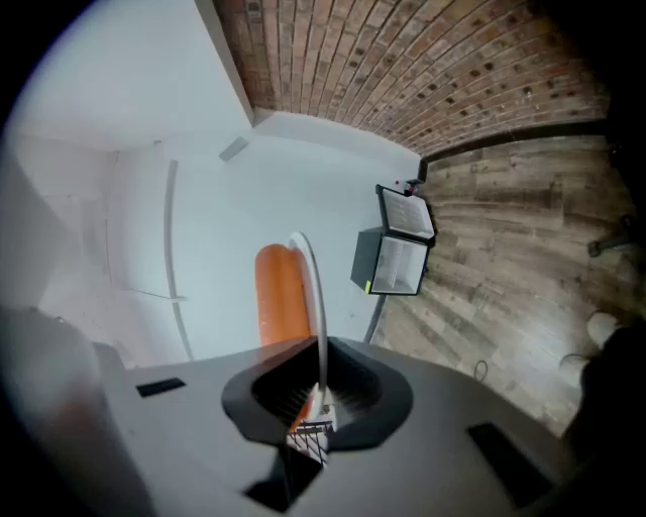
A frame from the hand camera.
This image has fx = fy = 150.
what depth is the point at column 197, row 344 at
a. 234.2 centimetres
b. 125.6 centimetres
b. 125.6 centimetres
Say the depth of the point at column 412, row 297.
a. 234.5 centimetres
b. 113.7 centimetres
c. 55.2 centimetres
b. 113.7 centimetres
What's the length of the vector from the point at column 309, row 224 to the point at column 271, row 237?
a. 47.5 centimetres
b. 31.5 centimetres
b. 31.5 centimetres
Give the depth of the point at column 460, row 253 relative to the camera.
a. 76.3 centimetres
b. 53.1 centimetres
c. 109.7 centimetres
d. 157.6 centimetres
a. 76.3 centimetres
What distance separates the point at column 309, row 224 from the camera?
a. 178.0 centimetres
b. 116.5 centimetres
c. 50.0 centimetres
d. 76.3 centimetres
b. 116.5 centimetres
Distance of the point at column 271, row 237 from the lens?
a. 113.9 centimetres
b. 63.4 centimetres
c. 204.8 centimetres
a. 113.9 centimetres
